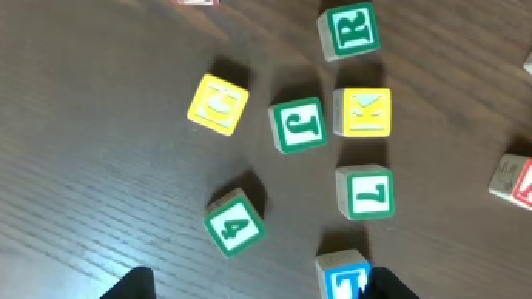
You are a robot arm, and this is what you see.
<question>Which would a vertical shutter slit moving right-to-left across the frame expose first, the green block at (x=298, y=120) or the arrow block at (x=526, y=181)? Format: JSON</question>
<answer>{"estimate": "the arrow block"}</answer>
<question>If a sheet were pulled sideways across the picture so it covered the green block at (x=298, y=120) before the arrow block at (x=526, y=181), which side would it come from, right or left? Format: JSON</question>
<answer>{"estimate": "left"}</answer>
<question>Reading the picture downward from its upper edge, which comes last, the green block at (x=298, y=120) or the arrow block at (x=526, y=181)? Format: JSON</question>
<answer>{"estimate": "the arrow block"}</answer>
